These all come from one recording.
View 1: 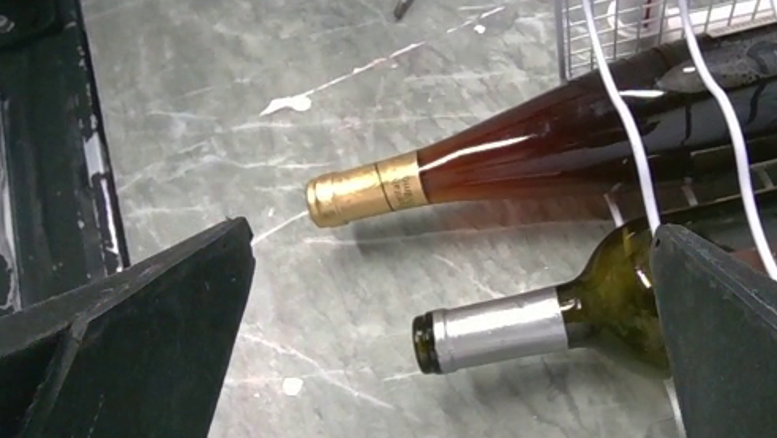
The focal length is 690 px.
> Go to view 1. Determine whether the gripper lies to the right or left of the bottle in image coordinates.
Left.
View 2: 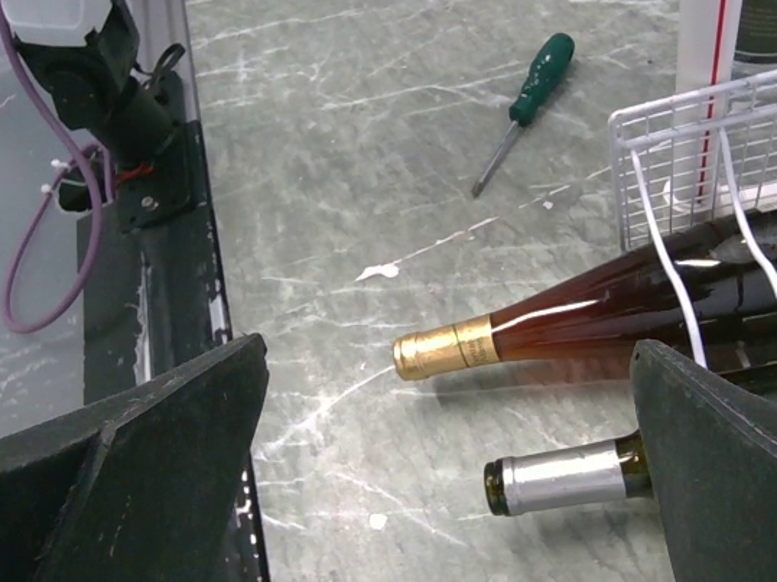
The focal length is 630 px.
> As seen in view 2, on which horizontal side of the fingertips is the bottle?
Right.
